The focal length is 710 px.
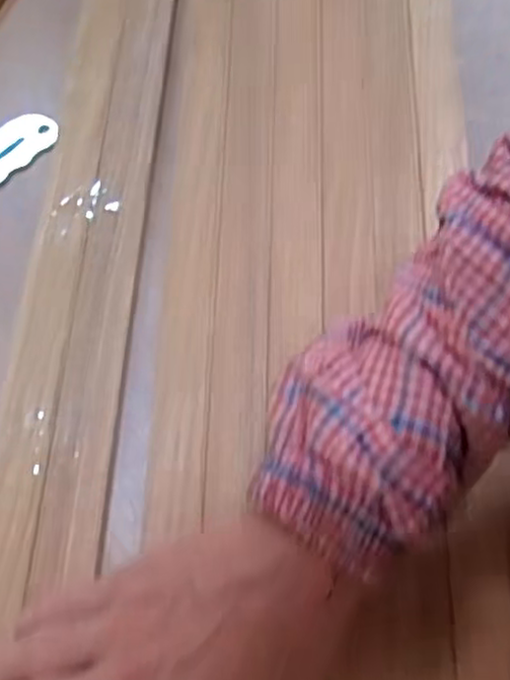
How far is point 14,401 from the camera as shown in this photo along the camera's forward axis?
404 millimetres

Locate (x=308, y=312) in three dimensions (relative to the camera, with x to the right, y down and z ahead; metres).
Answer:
(0.031, -0.017, 0.422)

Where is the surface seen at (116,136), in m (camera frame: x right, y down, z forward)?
(-0.090, -0.132, 0.447)

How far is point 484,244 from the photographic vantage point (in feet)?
1.061

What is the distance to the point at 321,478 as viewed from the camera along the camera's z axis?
0.316 metres

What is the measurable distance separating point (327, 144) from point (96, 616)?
31.1 cm

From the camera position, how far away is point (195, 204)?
1.456 feet

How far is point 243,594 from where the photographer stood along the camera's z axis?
12.27 inches

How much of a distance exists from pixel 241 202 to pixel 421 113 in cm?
14.1

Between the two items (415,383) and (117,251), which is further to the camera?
(117,251)

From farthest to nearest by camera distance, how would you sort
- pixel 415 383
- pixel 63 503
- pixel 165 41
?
pixel 165 41 → pixel 63 503 → pixel 415 383

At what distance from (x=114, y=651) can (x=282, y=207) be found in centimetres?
26.3

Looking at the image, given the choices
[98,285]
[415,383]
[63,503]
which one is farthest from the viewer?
[98,285]

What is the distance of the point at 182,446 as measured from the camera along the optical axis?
39.2 cm

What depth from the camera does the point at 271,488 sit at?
323 millimetres

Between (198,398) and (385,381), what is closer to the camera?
(385,381)

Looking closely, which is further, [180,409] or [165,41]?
[165,41]

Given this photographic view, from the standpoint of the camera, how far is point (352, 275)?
0.433m

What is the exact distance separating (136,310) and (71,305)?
39mm

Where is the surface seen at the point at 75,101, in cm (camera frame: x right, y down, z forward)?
(-11.9, -15.7, 45.1)

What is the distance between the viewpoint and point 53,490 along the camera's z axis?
1.263ft

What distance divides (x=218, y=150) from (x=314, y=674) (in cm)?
30.1

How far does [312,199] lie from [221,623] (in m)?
0.255
